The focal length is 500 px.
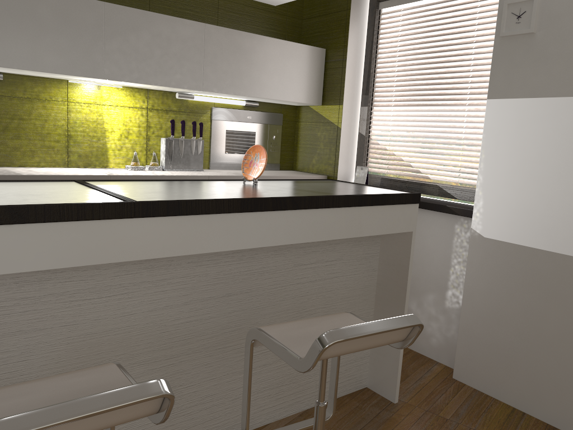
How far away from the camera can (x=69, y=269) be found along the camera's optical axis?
5.59 feet

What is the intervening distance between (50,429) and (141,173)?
2.34m

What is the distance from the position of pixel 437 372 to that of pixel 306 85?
224 cm

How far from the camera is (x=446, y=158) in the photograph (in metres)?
3.30

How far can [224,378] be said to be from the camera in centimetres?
219

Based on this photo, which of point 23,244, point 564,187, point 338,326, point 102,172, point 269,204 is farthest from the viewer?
point 102,172

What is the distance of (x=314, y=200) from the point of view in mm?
2060

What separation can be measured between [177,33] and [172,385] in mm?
2145

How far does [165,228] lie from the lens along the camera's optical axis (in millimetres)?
1678

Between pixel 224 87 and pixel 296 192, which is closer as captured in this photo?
pixel 296 192

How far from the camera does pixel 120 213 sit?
5.14 feet

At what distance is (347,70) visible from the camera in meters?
3.74

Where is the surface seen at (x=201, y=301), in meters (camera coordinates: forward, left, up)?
(2.05, 0.35, -0.36)

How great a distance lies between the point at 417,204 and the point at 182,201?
129 cm

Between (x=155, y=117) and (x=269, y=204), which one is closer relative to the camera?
(x=269, y=204)

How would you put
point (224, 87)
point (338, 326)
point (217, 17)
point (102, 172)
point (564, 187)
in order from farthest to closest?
point (217, 17), point (224, 87), point (102, 172), point (564, 187), point (338, 326)

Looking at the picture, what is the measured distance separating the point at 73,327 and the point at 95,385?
601mm

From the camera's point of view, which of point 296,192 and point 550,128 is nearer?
point 296,192

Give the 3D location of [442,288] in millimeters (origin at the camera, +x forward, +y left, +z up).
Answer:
(3150, -989, -464)

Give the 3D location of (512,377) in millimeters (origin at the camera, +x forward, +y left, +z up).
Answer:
(2692, -1225, -882)

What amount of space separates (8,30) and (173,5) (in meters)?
1.18

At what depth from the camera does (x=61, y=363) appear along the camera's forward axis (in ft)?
5.71

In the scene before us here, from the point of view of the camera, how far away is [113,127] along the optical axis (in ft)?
10.8
